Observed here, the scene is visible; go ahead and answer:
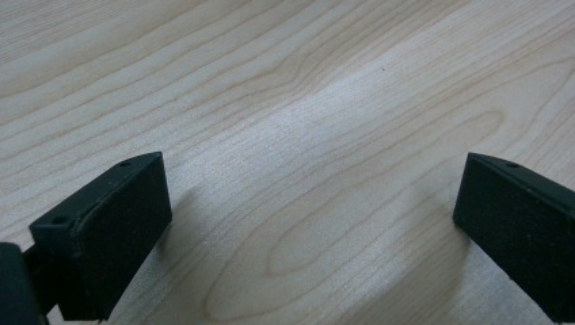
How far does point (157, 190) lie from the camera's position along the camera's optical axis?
0.08 m

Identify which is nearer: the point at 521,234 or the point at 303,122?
the point at 521,234

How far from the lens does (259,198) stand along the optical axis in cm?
9.8

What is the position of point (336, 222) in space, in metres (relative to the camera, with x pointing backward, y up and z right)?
(-0.094, -0.019, 0.016)

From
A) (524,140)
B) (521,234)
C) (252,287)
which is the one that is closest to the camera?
(521,234)

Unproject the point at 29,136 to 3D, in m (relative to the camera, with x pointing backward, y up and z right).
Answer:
(-0.107, 0.010, -0.095)

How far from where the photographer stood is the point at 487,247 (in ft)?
0.25

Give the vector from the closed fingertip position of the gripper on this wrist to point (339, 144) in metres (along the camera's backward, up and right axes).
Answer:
(0.006, 0.009, 0.009)

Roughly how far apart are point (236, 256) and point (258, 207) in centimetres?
1.7

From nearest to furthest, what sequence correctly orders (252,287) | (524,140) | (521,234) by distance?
(521,234), (252,287), (524,140)

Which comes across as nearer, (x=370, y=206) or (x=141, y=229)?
(x=141, y=229)

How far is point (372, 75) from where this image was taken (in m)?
0.12

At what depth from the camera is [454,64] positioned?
122 millimetres

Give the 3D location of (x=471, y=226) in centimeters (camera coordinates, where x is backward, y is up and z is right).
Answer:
(-8.1, -1.8, 5.1)

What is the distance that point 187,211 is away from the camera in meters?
0.10

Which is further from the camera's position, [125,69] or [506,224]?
[125,69]

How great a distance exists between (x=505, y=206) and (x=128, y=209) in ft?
0.28

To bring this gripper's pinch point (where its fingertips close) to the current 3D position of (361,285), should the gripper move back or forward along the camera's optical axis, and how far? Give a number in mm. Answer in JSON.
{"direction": "back", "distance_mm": 25}

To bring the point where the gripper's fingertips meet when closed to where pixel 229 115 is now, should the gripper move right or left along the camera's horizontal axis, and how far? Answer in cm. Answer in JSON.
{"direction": "left", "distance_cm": 3.2}

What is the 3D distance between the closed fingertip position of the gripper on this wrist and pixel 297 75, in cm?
3.8

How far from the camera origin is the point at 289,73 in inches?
4.68

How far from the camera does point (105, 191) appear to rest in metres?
0.06

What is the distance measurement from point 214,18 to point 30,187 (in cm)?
9.7

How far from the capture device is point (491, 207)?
0.237 feet

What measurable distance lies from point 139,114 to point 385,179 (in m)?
0.09

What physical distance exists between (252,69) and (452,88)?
80mm

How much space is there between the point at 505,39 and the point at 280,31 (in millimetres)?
98
